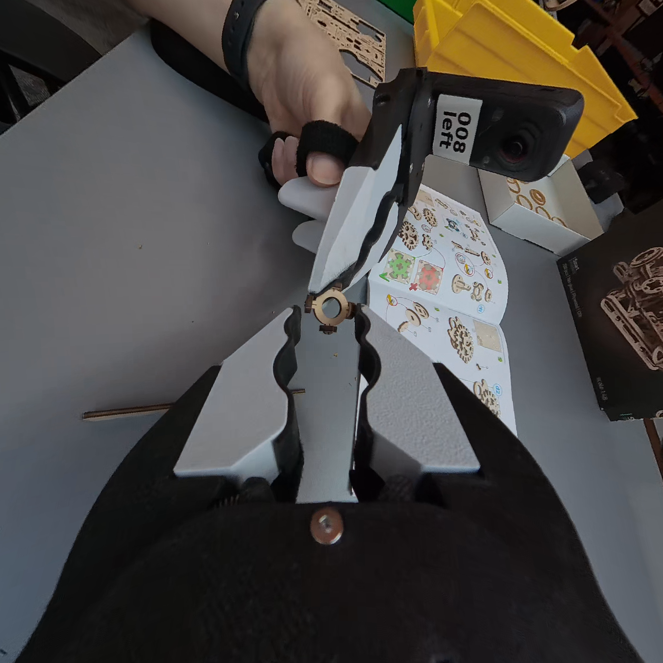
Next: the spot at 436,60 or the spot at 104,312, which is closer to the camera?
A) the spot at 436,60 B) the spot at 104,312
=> B
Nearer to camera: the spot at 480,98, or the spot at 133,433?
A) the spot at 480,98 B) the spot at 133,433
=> B
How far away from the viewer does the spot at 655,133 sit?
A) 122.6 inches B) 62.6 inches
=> B
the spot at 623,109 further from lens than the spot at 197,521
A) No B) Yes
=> B
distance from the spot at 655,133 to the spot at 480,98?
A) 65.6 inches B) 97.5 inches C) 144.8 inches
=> B
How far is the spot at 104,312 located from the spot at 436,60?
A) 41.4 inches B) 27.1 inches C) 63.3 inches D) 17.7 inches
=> D
